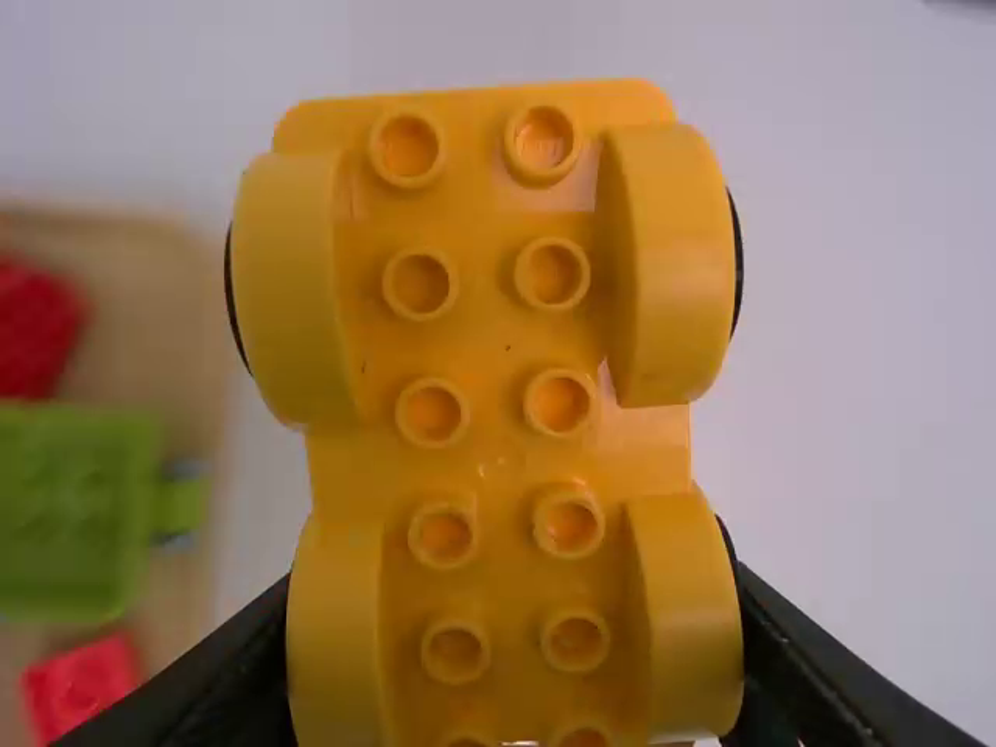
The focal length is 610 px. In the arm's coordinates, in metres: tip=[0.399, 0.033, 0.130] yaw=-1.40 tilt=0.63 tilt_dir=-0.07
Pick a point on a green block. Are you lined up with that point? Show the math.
Green block: pixel (70, 506)
Going straight down, the gripper lands at: (514, 599)
Gap right in the image ≈ -0.125 m
Gap up in the image ≈ 0.008 m
Image right, in the arm's axes = (cos(yaw), sin(yaw)) = (cos(-1.40), sin(-1.40)) = (0.170, -0.985)
Image up, in the arm's axes = (-sin(yaw), cos(yaw)) = (0.985, 0.170)
Move = gap right × image right + gap up × image up = -0.125 × (0.170, -0.985) + 0.008 × (0.985, 0.170) = (-0.013, 0.124) m
Goal = tip + move = (0.399, 0.033) + (-0.013, 0.124) = (0.386, 0.157) m
Distance to move = √((-0.013)² + 0.124²) = 0.125 m
Lined up (within 0.02 m)? 0.125 ≥ 0.02, so no
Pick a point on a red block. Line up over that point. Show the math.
Red block: pixel (80, 685)
Going straight down, the gripper lands at: (514, 599)
Gap right in the image ≈ -0.129 m
Gap up in the image ≈ -0.054 m
Image right, in the arm's axes = (cos(yaw), sin(yaw)) = (cos(-1.40), sin(-1.40)) = (0.170, -0.985)
Image up, in the arm's axes = (-sin(yaw), cos(yaw)) = (0.985, 0.170)
Move = gap right × image right + gap up × image up = -0.129 × (0.170, -0.985) + (-0.054) × (0.985, 0.170) = (-0.075, 0.118) m
Goal = tip + move = (0.399, 0.033) + (-0.075, 0.118) = (0.324, 0.151) m
Distance to move = √((-0.075)² + 0.118²) = 0.140 m
Lined up before moving (within 0.02 m)? 0.140 ≥ 0.02, so no
